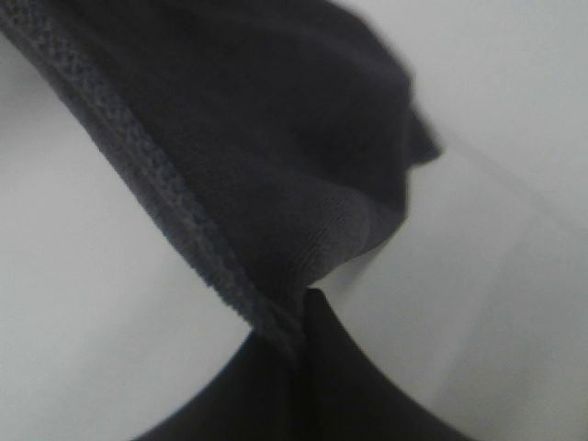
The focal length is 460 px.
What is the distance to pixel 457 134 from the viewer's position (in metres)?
0.29

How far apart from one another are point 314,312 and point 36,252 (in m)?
0.19

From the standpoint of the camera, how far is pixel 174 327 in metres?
0.23

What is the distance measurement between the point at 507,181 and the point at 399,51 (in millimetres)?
106

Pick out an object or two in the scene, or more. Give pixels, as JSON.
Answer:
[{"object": "hem", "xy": [157, 184]}]

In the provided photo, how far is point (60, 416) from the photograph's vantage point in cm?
21.5

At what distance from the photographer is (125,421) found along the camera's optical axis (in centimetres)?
21.9

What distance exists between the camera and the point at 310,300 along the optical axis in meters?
0.11

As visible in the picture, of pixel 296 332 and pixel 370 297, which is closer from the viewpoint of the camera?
pixel 296 332

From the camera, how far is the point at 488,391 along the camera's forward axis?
247 mm

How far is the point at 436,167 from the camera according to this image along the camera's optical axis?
277mm

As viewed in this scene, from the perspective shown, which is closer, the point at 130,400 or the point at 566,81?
the point at 130,400

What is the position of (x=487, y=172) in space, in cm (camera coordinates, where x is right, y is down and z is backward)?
(11.9, -2.0, -28.4)

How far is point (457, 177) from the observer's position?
0.28 meters

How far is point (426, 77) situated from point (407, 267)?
12.5 centimetres

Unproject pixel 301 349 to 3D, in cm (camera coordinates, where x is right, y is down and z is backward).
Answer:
(0.2, 3.0, -9.5)

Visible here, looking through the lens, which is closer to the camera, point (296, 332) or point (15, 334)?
point (296, 332)

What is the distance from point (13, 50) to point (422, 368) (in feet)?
0.93
